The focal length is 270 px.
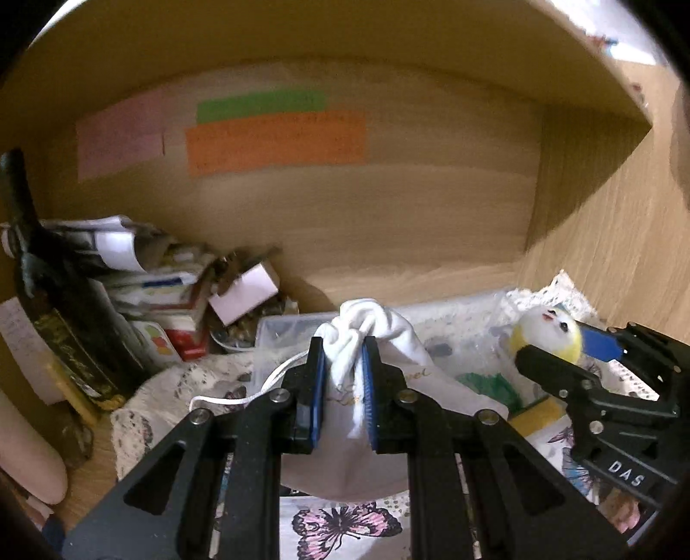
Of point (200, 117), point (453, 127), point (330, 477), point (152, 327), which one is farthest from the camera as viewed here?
point (453, 127)

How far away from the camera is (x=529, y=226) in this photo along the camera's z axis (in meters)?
0.39

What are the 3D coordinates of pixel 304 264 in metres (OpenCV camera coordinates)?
(-0.051, -0.018, 0.338)

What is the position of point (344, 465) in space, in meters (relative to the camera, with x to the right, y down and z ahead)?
(0.000, 0.072, 0.084)

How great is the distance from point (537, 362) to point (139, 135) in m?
0.41

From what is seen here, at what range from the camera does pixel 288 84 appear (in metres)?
0.22

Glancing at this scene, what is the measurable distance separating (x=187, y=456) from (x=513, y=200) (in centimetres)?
47.4

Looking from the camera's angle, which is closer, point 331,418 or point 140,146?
point 331,418

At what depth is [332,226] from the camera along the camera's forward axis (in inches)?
12.67

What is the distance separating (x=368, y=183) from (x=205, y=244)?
0.697ft

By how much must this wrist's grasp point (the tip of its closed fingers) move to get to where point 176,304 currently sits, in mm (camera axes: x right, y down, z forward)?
(-146, -12, 66)

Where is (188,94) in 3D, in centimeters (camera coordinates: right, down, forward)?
(-17.0, -20.2, 20.0)

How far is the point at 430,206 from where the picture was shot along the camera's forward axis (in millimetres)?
335

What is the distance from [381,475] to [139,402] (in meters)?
0.20

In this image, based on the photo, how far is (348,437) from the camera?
8.8 centimetres

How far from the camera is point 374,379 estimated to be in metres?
0.09

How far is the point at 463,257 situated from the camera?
1.281ft

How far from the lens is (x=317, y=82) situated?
0.753ft

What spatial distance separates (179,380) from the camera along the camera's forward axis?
0.19 meters

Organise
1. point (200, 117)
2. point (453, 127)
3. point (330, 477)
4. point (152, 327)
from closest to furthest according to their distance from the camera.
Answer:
point (330, 477) → point (152, 327) → point (200, 117) → point (453, 127)

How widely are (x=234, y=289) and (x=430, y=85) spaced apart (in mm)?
329

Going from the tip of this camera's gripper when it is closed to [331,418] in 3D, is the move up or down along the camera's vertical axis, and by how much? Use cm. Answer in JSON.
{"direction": "down", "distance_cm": 1.8}

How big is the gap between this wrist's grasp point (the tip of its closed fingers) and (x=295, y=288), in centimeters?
23.1

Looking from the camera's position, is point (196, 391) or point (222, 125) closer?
point (196, 391)

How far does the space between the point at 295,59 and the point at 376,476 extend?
343mm

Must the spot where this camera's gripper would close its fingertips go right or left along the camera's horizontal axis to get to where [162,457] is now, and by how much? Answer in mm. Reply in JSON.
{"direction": "left", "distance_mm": 50}
